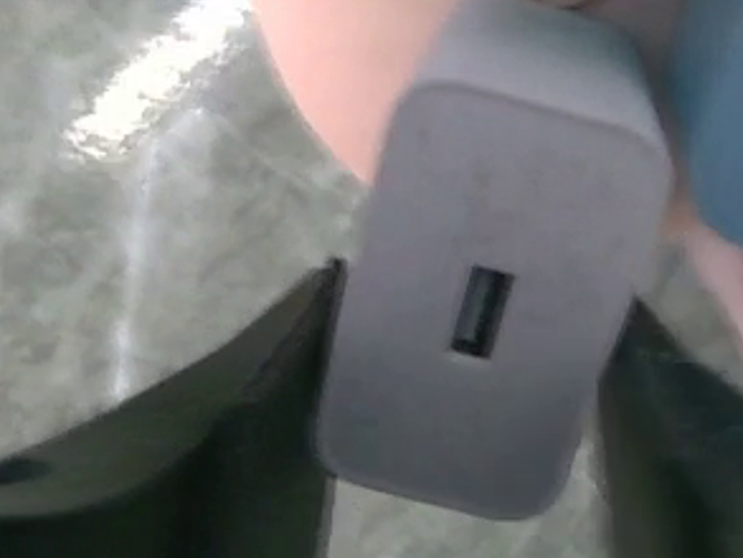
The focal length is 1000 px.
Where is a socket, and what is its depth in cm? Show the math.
Pixel: (523, 183)
Opposite edges: (365, 220), (632, 295)
Span in pixels = √((632 - 365)² + (295 - 220)²) = 277 px
Real span ≈ 2.9 cm
Depth = focal length · real span / span in pixels = 1000 · 2.9 / 277 = 10.5 cm
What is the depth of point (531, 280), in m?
0.106
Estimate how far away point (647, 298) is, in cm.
20.5
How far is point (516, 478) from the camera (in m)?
0.114
